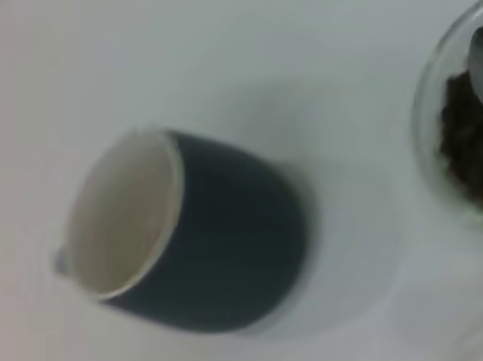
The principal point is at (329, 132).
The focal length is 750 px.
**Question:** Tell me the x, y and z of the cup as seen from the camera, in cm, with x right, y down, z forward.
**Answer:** (-6.1, 4.1, 31.9)

